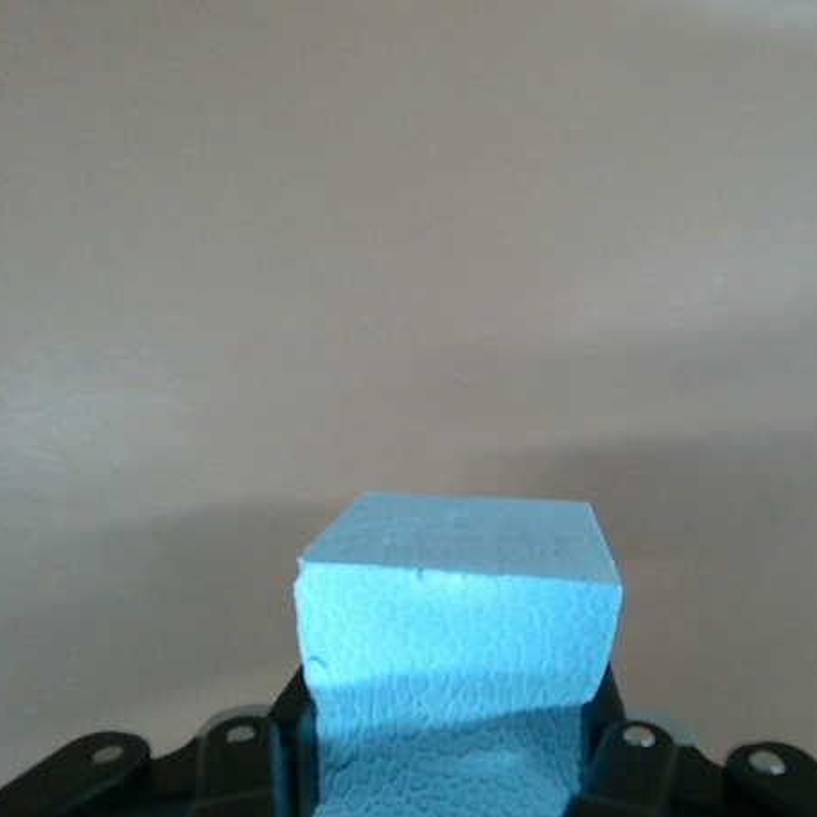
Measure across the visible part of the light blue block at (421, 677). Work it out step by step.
Actual size: about 5.5 cm
Endpoints: (306, 677), (600, 677)
Size in pixels = 600 - 306 = 294 px
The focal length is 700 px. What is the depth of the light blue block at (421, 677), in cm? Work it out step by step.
Depth = focal length * actual size / size in pixels = 700 * 5.5 / 294 = 13.1 cm
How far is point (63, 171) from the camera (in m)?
0.279
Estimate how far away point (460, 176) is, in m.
0.306
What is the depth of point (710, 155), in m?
0.325
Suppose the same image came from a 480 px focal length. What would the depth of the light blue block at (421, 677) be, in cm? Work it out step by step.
Depth = focal length * actual size / size in pixels = 480 * 5.5 / 294 = 9.0 cm
